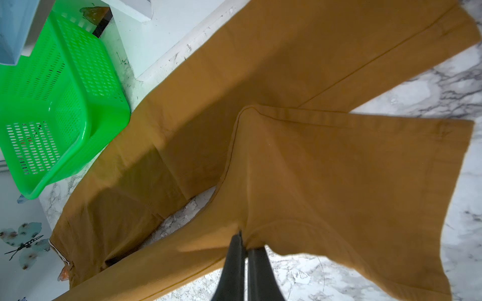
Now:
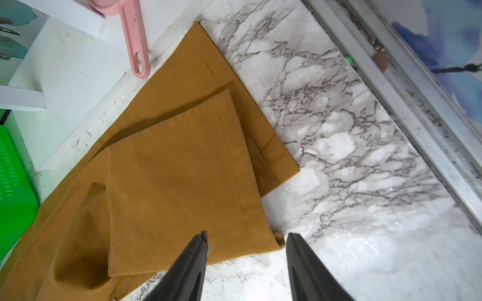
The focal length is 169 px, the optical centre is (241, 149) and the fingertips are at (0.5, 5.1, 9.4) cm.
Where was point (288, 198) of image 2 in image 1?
[391, 109]
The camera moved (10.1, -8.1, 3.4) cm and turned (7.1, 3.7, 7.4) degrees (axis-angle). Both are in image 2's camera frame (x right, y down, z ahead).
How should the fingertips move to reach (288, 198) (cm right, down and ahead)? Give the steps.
In image 1: (391, 109)
Lens distortion: small, but non-square pixels can throw off triangulation
Depth ≈ 16.4 cm
Right of the camera ≈ 4.5 cm
Down from the camera ≈ 4.4 cm
From the fingertips = (right, down, depth) - fingertips = (4.5, 4.4, 16.4) - (0.5, 5.1, 9.4) = (4.0, -0.7, 7.0) cm
If I closed now, would that point be between the fingertips? no
